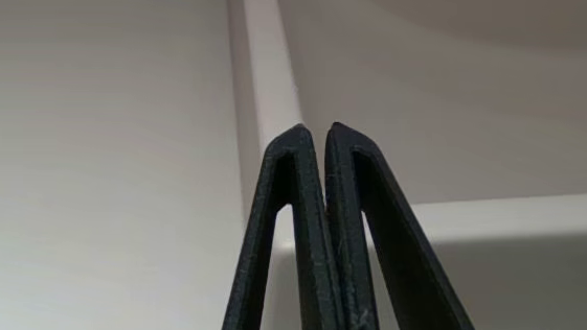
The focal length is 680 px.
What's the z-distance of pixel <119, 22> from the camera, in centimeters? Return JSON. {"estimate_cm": 41.5}
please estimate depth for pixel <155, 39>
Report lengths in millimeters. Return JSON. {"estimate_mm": 399}
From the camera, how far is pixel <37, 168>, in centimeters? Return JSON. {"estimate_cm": 30.4}
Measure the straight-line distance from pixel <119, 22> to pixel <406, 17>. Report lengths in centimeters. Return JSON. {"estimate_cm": 20.2}
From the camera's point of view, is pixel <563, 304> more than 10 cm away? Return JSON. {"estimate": true}
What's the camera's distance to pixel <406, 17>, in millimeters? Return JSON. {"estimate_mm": 490}
